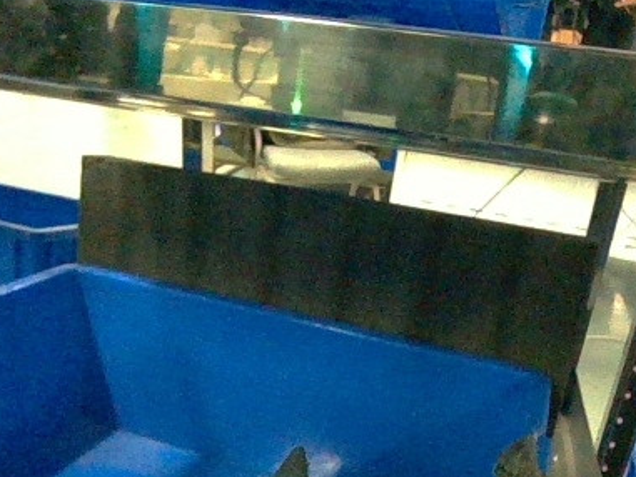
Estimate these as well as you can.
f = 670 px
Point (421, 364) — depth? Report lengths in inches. 21.8 inches
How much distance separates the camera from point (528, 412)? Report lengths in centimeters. 51.5 centimeters
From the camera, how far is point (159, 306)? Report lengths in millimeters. 635 millimeters
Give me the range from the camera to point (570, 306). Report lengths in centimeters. 52.6 centimeters
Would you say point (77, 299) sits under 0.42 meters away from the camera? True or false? false
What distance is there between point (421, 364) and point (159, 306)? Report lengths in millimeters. 252 millimeters
